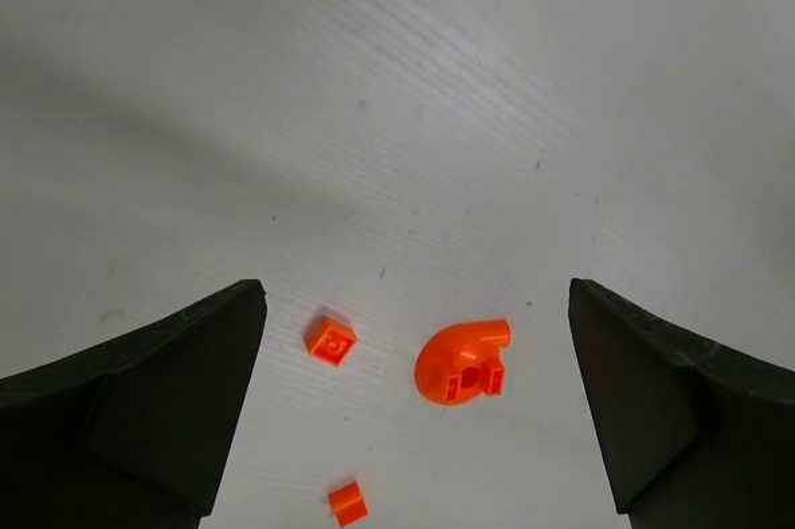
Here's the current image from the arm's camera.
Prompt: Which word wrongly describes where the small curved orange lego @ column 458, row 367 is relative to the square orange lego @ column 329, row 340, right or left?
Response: Left

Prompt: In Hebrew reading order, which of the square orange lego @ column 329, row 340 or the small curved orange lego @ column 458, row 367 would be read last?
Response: The square orange lego

